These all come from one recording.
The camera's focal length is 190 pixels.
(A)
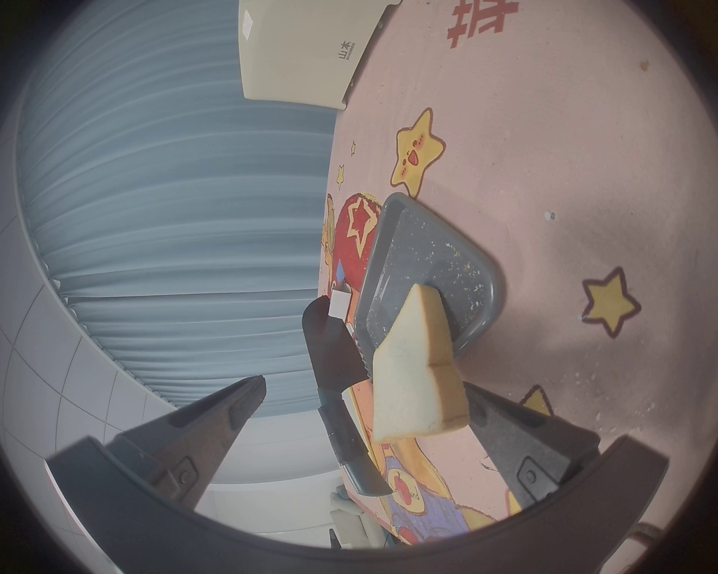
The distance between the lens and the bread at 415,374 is 0.086 m.
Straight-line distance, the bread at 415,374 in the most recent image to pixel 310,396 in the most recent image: 3.022 m.
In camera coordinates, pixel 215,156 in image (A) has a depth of 0.574 m.
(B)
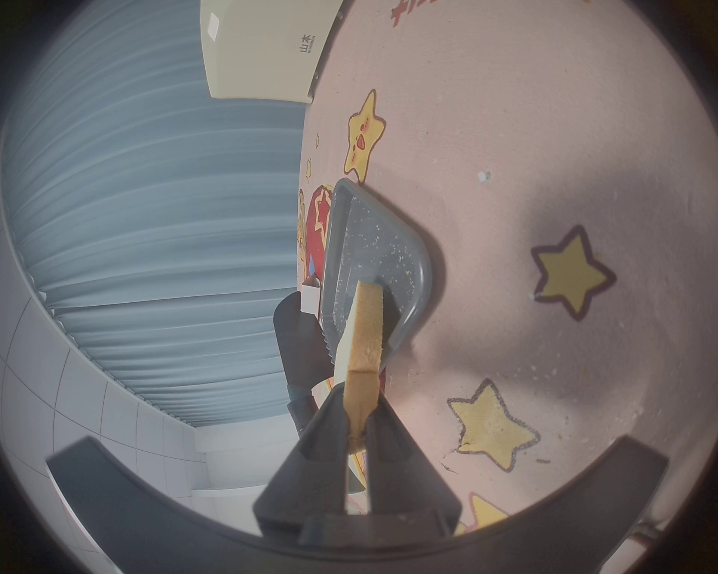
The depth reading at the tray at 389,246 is 0.095 m.
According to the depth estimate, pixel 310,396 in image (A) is 2.566 m from the camera.
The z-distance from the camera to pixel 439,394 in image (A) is 0.064 m.
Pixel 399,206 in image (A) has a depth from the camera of 0.127 m.
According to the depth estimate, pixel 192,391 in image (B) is 1.560 m from the camera.
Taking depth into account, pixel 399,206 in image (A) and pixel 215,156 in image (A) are 0.882 m apart.
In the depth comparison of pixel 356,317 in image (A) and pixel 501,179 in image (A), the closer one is pixel 501,179 in image (A).
